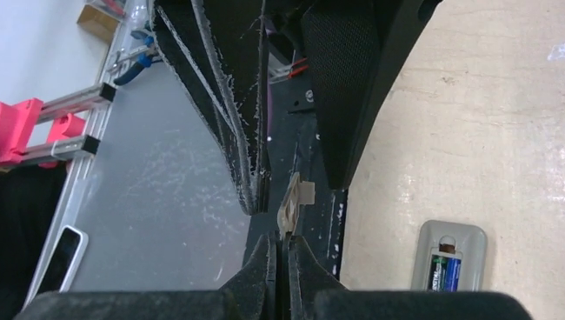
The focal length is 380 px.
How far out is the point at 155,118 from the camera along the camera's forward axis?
0.616 meters

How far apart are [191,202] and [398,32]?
0.419 metres

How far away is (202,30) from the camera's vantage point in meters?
0.094

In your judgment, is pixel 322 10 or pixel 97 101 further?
pixel 97 101

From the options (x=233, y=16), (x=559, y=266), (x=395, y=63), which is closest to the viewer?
(x=233, y=16)

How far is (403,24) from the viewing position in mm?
111

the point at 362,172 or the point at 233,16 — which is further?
the point at 362,172

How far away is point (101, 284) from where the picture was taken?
547 mm

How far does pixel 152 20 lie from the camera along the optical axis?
0.435 feet

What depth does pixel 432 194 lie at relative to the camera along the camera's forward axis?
0.322 meters

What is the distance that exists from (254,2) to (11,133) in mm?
930

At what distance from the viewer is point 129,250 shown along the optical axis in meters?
0.536

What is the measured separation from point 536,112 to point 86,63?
94.24 inches

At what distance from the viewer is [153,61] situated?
2.224ft

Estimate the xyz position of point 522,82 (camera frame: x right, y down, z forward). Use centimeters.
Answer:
(20.1, -6.5, 30.9)

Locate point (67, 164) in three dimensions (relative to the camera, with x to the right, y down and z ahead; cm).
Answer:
(-44.1, 1.0, 77.6)

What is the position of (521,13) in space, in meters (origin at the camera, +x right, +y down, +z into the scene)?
(0.213, -0.130, 0.330)

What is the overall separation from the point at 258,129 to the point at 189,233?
0.385 metres

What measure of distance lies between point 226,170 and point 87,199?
329 millimetres

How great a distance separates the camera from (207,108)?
14.3cm

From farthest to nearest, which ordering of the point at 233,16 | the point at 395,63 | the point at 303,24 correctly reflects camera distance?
the point at 303,24, the point at 395,63, the point at 233,16

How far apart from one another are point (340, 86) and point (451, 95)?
0.249 m

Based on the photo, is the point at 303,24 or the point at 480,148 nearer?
the point at 303,24
